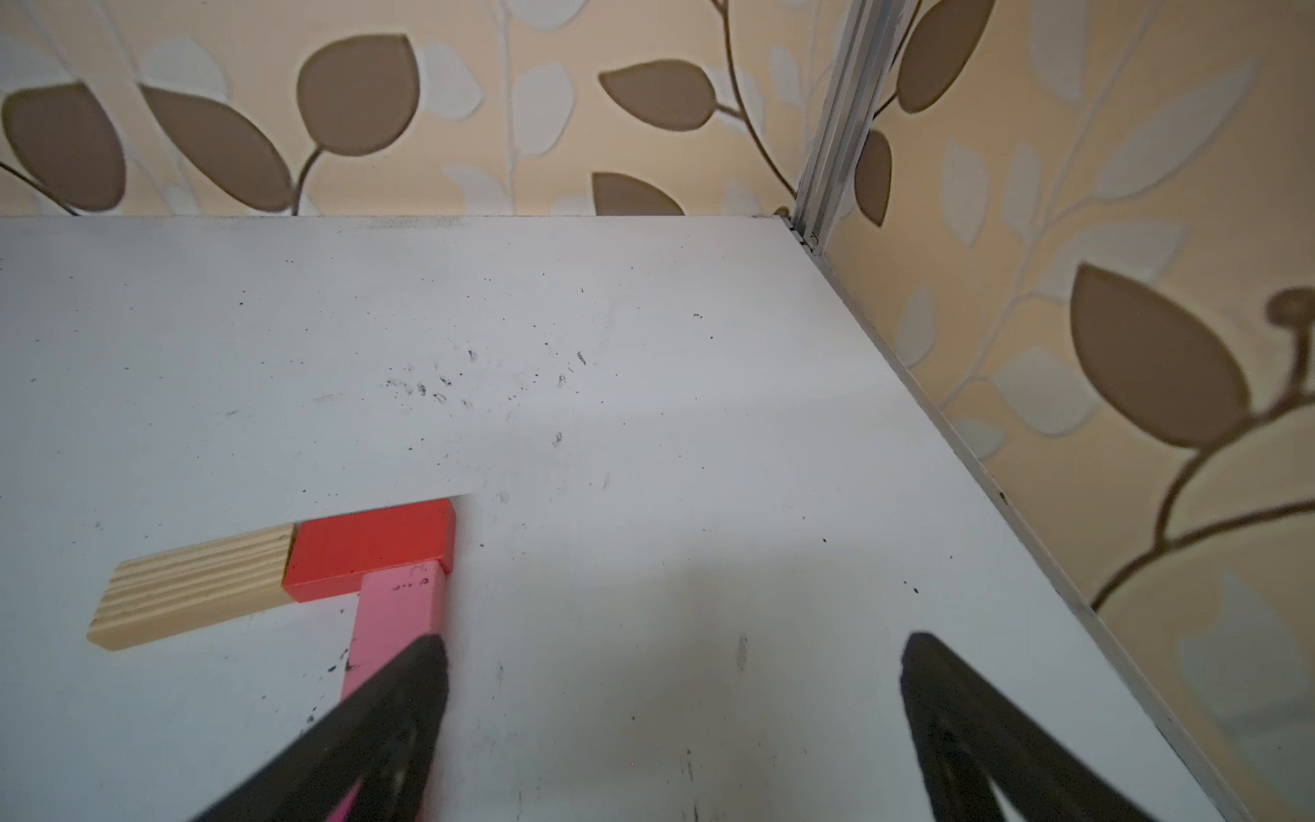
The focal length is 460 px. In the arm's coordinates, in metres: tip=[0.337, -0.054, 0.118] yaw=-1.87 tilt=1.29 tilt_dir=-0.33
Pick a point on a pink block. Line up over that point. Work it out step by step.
Pink block: at (395, 618)
Where the gripper would land: (639, 789)
Error right in the image ≈ -0.103 m
Error up in the image ≈ 0.046 m
Image right, in the arm's axes = (cos(yaw), sin(yaw)) = (cos(-1.87), sin(-1.87)) = (-0.295, -0.956)
Image up, in the arm's axes = (-sin(yaw), cos(yaw)) = (0.956, -0.295)
Move = error right × image right + error up × image up = -0.103 × (-0.295, -0.956) + 0.046 × (0.956, -0.295) = (0.074, 0.085) m
New position = tip + move = (0.337, -0.054) + (0.074, 0.085) = (0.411, 0.031) m
Length of the move = √(0.074² + 0.085²) = 0.113 m
Lined up to begin with (within 0.02 m)? 0.113 ≥ 0.02, so no
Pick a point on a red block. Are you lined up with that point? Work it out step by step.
Red block: at (369, 549)
Where the gripper would land: (639, 789)
Error right in the image ≈ -0.126 m
Error up in the image ≈ 0.074 m
Image right, in the arm's axes = (cos(yaw), sin(yaw)) = (cos(-1.87), sin(-1.87)) = (-0.295, -0.956)
Image up, in the arm's axes = (-sin(yaw), cos(yaw)) = (0.956, -0.295)
Move = error right × image right + error up × image up = -0.126 × (-0.295, -0.956) + 0.074 × (0.956, -0.295) = (0.108, 0.099) m
New position = tip + move = (0.337, -0.054) + (0.108, 0.099) = (0.445, 0.045) m
Length of the move = √(0.108² + 0.099²) = 0.147 m
Lined up (within 0.02 m)? 0.147 ≥ 0.02, so no
